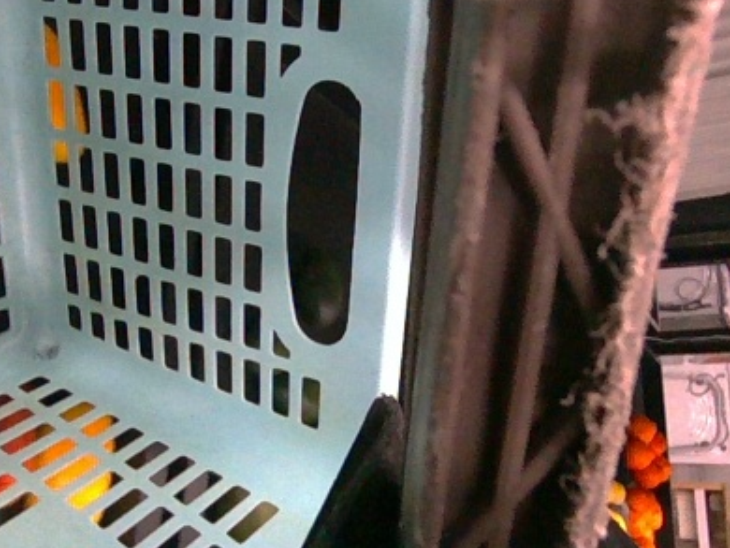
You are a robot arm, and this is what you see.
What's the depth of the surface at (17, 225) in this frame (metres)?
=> ~0.347 m
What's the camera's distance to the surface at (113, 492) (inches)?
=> ~12.0 in
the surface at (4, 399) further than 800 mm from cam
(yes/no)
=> no
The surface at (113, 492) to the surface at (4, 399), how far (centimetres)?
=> ~7.9 cm
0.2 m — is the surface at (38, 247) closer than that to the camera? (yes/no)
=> no
